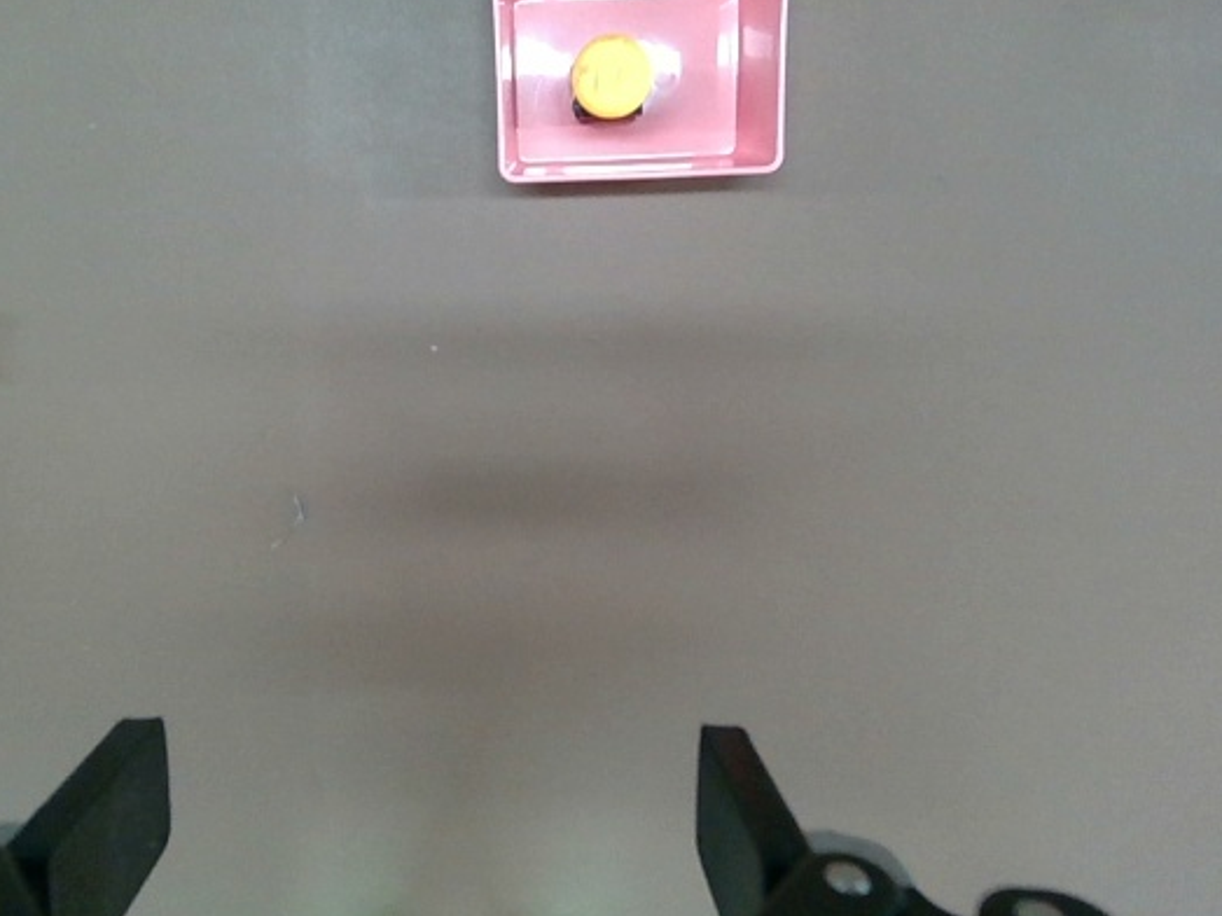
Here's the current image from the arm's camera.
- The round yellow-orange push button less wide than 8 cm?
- Yes
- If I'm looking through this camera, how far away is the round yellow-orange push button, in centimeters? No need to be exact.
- About 43 cm
